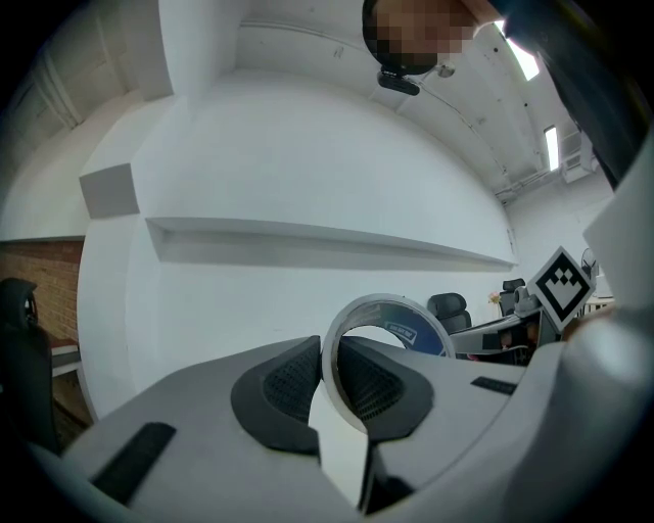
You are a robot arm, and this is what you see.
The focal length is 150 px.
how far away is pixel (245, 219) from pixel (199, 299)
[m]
Roughly 0.400 m
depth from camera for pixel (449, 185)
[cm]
Roughly 116.3 cm
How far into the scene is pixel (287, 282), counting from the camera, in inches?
Roughly 26.9 in
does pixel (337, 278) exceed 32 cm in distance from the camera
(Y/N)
Y
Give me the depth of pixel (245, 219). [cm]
Roughly 51.8 cm
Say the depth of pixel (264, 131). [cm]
Roughly 61.3 cm
